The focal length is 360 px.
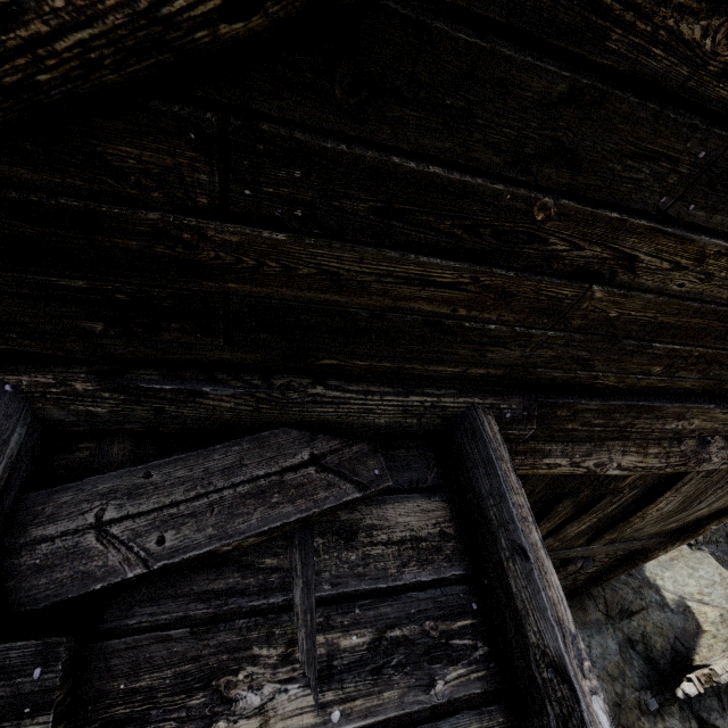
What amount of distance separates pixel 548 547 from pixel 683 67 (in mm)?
4968

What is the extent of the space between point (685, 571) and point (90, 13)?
40.8 feet

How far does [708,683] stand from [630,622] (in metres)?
1.22

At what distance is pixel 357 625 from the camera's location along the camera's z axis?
1501 millimetres

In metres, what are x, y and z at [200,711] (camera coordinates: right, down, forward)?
(-0.55, 1.18, 1.23)

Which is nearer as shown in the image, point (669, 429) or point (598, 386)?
point (598, 386)

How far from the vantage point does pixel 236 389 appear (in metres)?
1.68

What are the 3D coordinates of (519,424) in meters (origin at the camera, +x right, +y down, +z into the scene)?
(0.96, 0.38, 2.24)

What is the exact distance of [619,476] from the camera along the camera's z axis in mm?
3285

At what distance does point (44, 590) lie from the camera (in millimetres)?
1241

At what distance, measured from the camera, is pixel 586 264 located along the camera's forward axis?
1468mm

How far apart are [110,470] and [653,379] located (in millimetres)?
3112

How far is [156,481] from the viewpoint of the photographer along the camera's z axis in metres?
1.46

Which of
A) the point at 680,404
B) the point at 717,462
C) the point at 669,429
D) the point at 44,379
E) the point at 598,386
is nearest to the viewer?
the point at 44,379

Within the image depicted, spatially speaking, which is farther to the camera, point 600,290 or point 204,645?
point 600,290

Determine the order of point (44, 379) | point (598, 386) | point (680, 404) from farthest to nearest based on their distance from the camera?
point (680, 404) → point (598, 386) → point (44, 379)

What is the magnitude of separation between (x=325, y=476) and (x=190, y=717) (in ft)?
2.90

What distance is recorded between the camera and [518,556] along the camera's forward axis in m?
1.68

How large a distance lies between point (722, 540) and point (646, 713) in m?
5.66

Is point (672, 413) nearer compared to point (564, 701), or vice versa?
point (564, 701)

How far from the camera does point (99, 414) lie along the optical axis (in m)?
1.55

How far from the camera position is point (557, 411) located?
2.39 m

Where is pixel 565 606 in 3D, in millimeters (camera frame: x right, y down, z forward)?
(899, 1081, 1620)
